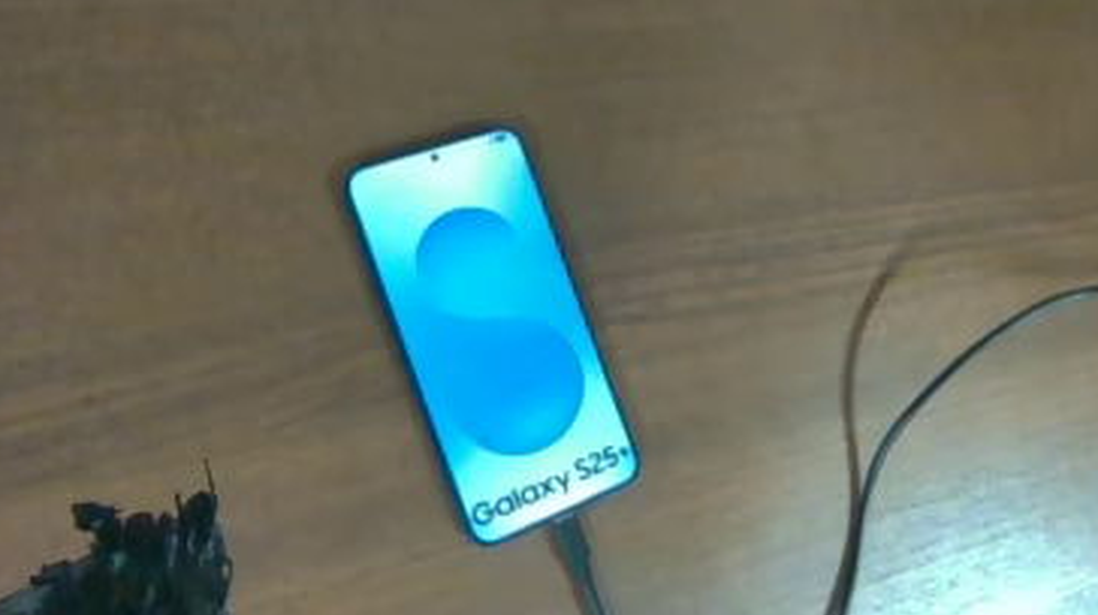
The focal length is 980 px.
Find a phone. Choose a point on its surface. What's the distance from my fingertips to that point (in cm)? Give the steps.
Where the fingertips would meet: pixel (685, 589), depth ≈ 9.5 cm
Phone: pixel (447, 206), depth ≈ 39.8 cm
Forward = object depth - fingertip depth = 39.8 - 9.5 = 30.3 cm
Right of the fingertips ≈ -9.9 cm
Down from the fingertips ≈ -4.9 cm
Distance = sqrt(forward^2 + right^2 + down^2) = sqrt(30.3^2 + (-9.9)^2 + (-4.9)^2) = 32.3 cm
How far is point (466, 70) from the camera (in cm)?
42.0
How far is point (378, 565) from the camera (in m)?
0.373
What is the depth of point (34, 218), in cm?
34.8
